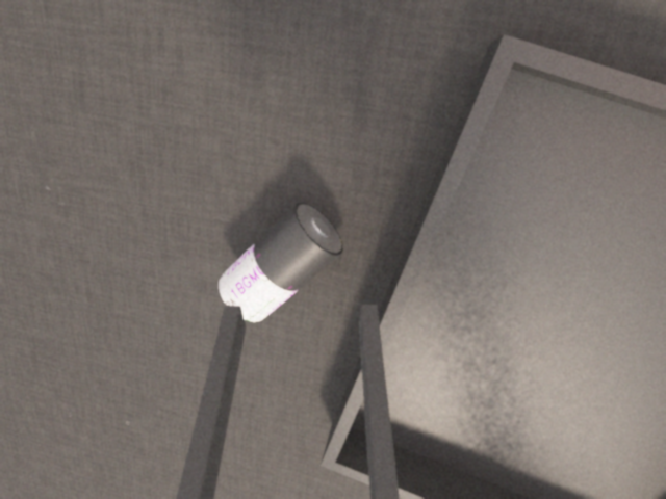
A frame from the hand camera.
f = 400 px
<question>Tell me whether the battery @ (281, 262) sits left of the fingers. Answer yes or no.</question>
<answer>Yes</answer>
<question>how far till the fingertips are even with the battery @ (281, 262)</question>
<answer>5 centimeters along the approach axis.</answer>
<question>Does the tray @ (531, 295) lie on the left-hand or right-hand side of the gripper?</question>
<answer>The answer is right.</answer>
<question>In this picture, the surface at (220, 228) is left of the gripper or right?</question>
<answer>Easy: left.</answer>
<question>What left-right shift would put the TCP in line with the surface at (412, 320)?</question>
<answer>It's 5 centimeters to the right.</answer>
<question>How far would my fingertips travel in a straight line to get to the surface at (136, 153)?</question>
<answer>Looks like 15 centimeters.</answer>
